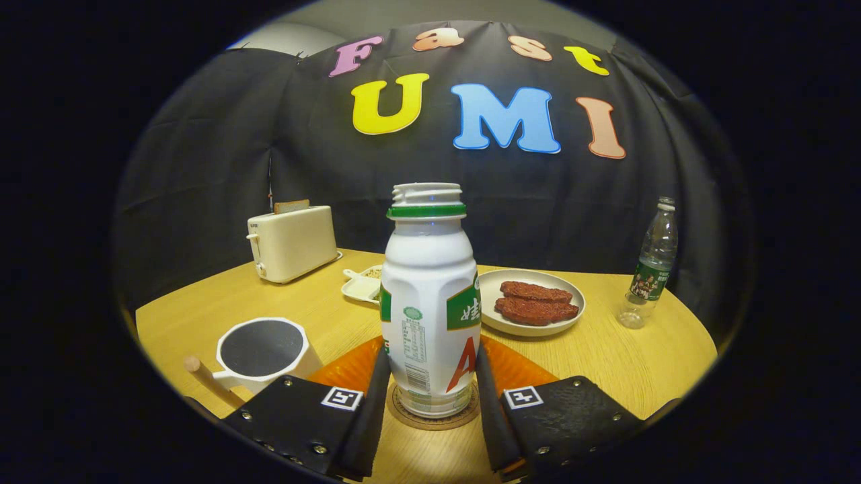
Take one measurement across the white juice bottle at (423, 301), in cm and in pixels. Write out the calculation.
Real size ~ 4.8 cm
Edges: (380, 301), (479, 301)
Apparent size = 479 - 380 = 99 px
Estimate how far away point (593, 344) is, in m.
0.217
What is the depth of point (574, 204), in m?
0.612
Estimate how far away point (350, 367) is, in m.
0.092
